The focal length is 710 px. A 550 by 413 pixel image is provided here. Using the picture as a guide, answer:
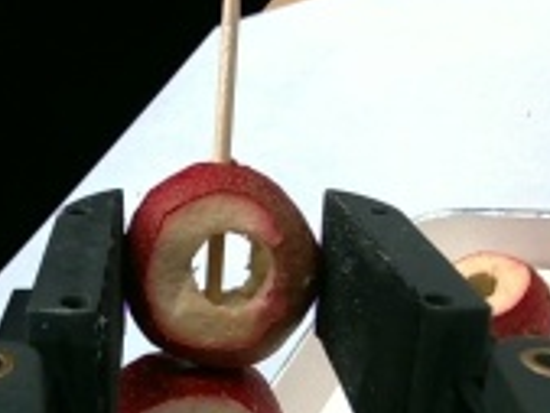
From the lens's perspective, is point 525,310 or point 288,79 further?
point 288,79

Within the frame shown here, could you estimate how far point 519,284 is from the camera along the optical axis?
197 mm

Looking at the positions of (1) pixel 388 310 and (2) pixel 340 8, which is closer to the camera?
(1) pixel 388 310

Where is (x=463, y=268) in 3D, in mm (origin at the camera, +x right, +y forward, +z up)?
(52, 211, -17)

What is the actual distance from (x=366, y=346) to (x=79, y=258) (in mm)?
35

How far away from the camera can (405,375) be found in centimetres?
7.7

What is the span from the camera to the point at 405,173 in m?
0.304

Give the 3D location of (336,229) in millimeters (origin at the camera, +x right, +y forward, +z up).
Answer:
(8, 97, -3)

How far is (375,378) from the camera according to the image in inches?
3.33

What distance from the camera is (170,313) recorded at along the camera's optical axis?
0.085 m

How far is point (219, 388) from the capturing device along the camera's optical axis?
8.7cm

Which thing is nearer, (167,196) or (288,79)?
(167,196)

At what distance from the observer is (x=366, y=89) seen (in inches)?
14.88

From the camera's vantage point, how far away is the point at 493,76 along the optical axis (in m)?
0.318

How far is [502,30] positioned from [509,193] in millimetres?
113

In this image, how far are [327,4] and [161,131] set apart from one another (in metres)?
0.147

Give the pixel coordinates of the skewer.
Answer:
(222, 43)

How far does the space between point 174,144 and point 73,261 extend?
40.4cm
